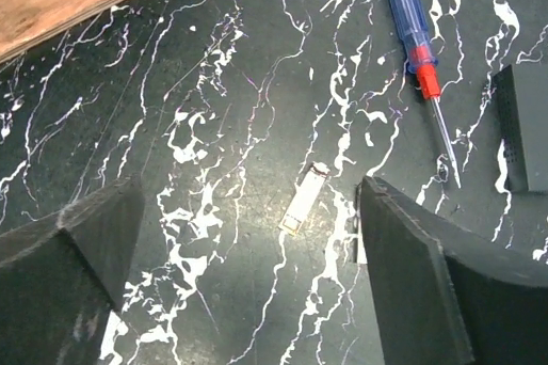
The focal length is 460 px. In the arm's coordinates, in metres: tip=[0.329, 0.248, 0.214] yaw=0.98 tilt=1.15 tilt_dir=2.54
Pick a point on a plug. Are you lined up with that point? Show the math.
Plug: at (305, 194)
Going straight down, the gripper lands at: (251, 230)
Gap right in the picture ≈ 0.040 m
Gap up in the picture ≈ 0.026 m
Picture right, in the arm's axes = (cos(yaw), sin(yaw)) = (cos(0.98), sin(0.98)) = (0.557, 0.830)
Picture up, in the arm's axes = (-sin(yaw), cos(yaw)) = (-0.830, 0.557)
Move = gap right × picture right + gap up × picture up = 0.040 × (0.557, 0.830) + 0.026 × (-0.830, 0.557) = (0.001, 0.048) m
Goal = tip + move = (0.329, 0.248) + (0.001, 0.048) = (0.330, 0.296) m
Distance to move = √(0.001² + 0.048²) = 0.048 m
Lined up (within 0.02 m)? 0.048 ≥ 0.02, so no
